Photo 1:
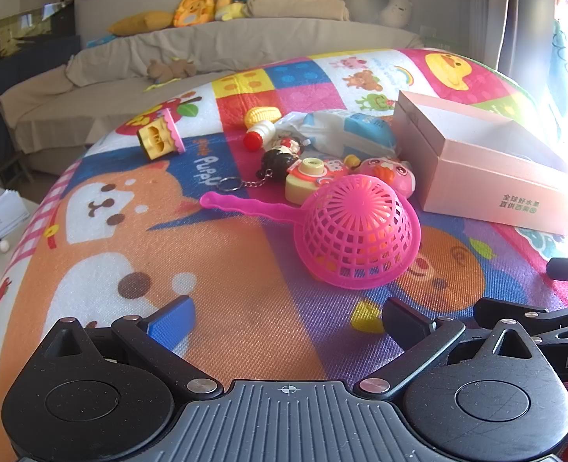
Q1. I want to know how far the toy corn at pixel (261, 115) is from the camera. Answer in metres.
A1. 0.353 m.

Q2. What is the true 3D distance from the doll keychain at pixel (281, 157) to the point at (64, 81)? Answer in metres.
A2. 2.198 m.

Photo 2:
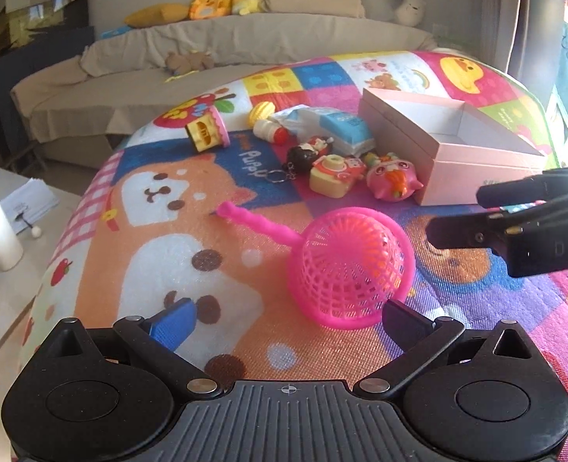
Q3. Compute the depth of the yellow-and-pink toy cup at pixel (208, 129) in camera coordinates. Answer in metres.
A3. 0.324 m.

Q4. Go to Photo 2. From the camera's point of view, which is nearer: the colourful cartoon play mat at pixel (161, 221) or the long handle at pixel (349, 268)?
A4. The long handle.

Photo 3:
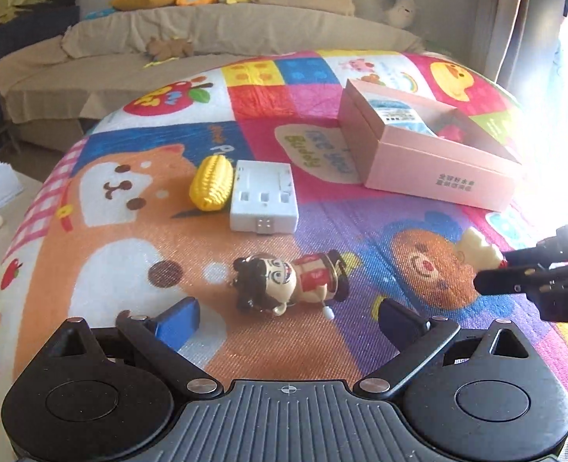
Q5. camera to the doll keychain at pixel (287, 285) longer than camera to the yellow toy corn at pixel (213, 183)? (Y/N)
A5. N.

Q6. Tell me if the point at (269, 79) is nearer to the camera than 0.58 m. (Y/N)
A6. Y.

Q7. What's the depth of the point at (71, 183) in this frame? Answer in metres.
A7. 0.232 m.

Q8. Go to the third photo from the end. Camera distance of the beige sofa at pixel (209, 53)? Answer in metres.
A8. 1.233 m.

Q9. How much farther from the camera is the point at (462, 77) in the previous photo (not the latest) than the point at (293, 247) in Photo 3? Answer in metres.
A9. 0.287 m.

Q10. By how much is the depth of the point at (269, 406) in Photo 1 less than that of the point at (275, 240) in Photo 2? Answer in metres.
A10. 0.166 m.

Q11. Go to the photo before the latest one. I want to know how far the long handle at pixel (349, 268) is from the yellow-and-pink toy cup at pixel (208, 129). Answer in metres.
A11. 0.254 m.

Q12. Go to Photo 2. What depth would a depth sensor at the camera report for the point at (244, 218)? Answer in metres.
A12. 0.235 m.

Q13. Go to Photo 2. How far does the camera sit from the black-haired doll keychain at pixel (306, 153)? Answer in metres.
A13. 0.286 m.

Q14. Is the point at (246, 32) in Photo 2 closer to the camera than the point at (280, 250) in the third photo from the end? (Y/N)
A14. N.

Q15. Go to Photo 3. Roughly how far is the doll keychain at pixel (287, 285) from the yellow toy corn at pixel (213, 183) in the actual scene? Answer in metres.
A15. 0.101 m.

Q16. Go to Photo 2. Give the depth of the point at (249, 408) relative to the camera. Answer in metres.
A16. 0.054 m.

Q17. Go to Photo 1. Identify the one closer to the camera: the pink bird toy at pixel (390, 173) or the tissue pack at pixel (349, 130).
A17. The pink bird toy.

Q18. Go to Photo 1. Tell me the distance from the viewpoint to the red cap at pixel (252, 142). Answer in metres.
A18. 0.309 m.

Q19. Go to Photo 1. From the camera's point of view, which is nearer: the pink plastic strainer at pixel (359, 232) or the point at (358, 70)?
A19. The pink plastic strainer at pixel (359, 232).

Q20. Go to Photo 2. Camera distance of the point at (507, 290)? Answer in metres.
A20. 0.186 m.

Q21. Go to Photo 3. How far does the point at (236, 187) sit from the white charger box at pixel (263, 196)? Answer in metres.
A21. 0.023 m.

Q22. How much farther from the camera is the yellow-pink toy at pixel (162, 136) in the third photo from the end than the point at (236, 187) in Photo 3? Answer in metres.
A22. 0.059 m.

